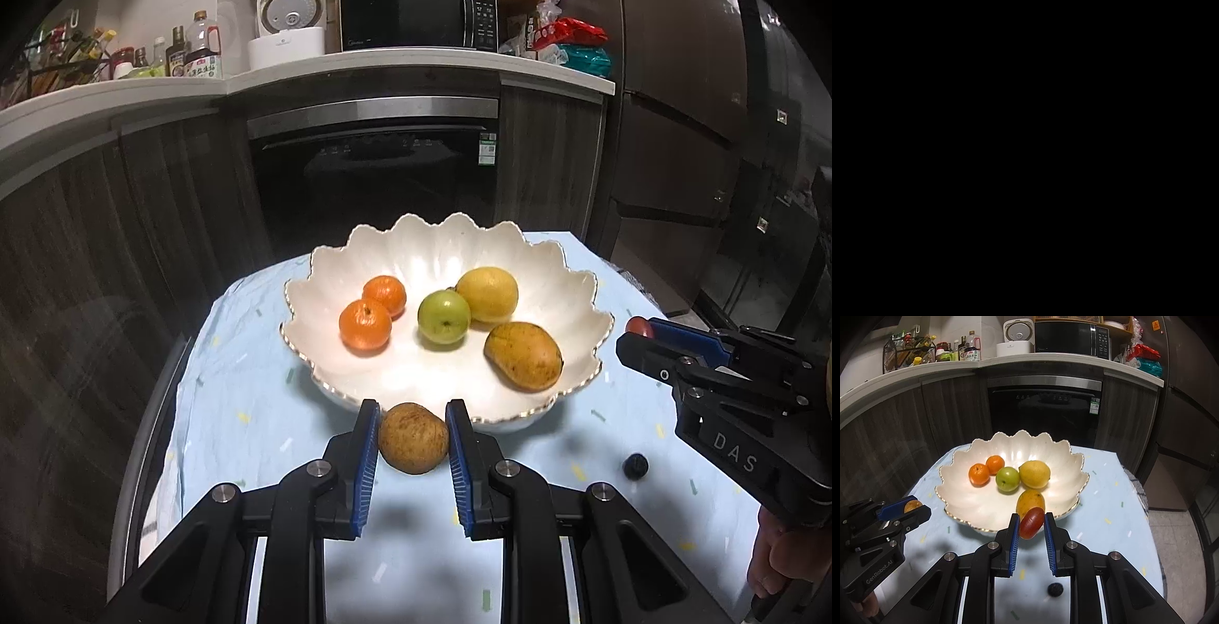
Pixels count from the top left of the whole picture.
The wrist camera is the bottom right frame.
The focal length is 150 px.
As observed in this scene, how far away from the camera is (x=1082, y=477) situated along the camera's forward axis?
0.238 meters

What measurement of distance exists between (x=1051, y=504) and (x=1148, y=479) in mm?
738

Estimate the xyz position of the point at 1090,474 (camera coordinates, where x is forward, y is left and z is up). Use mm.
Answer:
(337, -144, 10)

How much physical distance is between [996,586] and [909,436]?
1.593ft

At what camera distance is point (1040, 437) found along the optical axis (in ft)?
1.177

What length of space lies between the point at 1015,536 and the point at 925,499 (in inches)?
12.11

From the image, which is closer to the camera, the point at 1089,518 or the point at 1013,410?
the point at 1089,518

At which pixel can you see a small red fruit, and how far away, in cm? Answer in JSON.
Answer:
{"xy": [1031, 523], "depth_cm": 11.0}

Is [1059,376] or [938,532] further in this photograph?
[1059,376]

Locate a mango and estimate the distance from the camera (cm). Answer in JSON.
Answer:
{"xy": [1030, 502], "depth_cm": 21.8}

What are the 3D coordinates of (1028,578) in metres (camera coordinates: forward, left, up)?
(0.168, 0.005, -0.138)

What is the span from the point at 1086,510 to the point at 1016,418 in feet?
2.143

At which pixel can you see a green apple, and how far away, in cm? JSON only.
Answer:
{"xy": [1007, 479], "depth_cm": 26.7}

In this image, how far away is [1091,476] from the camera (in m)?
0.332

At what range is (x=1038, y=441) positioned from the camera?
0.363 m

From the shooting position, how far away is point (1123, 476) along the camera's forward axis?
0.316 m

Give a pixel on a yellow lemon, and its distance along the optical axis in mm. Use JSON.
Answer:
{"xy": [1034, 474], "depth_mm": 266}

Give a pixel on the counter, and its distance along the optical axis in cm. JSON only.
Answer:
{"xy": [1112, 505], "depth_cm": 25.8}

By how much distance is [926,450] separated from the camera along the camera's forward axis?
0.425 metres

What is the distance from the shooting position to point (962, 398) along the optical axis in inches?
21.72

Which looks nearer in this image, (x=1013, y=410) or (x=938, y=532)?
(x=938, y=532)

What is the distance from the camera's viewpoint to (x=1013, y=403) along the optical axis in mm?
691
